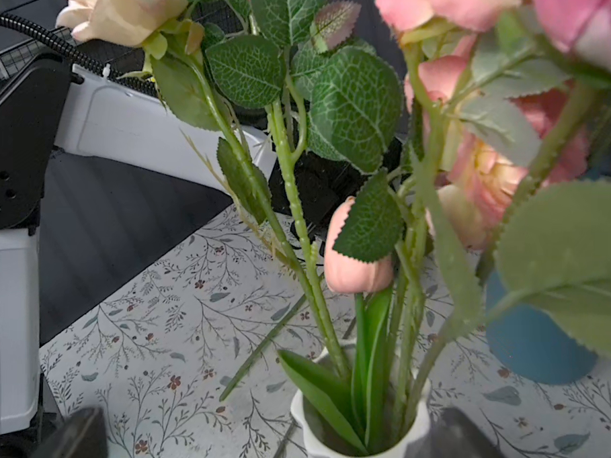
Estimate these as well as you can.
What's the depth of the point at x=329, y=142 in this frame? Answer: 15.2 centimeters
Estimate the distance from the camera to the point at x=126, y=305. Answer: 72.1 centimeters
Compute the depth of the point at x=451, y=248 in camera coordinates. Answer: 14.7 centimeters
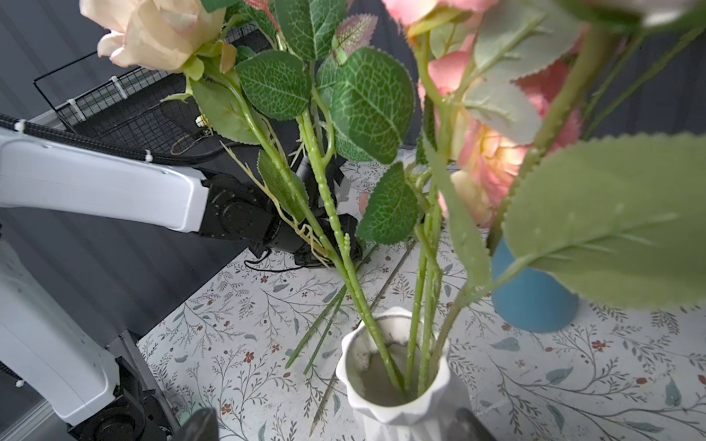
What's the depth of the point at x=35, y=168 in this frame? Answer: 27.9 centimeters
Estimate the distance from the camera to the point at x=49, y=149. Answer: 28.3 centimeters
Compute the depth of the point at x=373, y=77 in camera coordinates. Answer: 13.3 centimeters
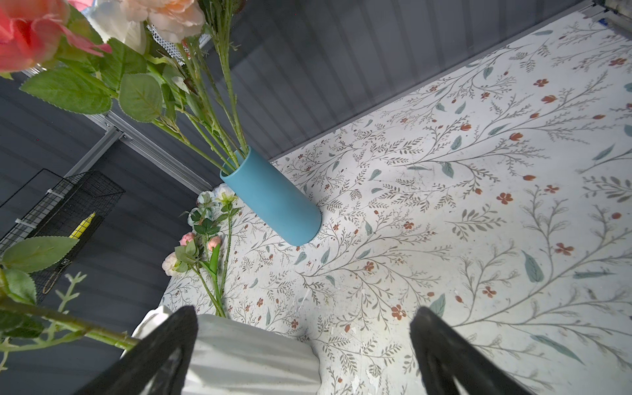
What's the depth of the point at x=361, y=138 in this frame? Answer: 55.2 centimeters
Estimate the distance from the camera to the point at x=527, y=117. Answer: 34.3 centimeters
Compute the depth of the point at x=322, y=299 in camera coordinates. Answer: 38.6 centimeters
